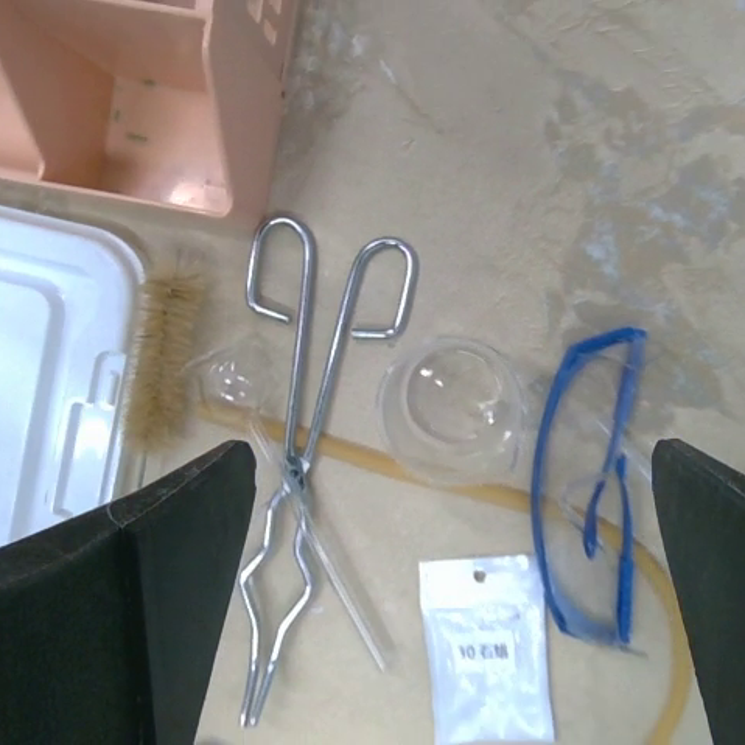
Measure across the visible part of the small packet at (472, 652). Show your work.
True size: about 5.8 cm
Opposite edges: (427, 656), (545, 647)
Size in pixels = sqrt((545 - 427)^2 + (656 - 647)^2) = 118 px
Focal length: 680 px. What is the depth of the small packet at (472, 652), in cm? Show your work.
Depth = focal length * true size / size in pixels = 680 * 5.8 / 118 = 33.4 cm
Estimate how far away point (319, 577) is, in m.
0.333
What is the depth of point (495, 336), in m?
0.323
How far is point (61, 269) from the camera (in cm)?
31.4
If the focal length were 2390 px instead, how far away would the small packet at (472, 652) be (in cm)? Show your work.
Depth = focal length * true size / size in pixels = 2390 * 5.8 / 118 = 117.5 cm
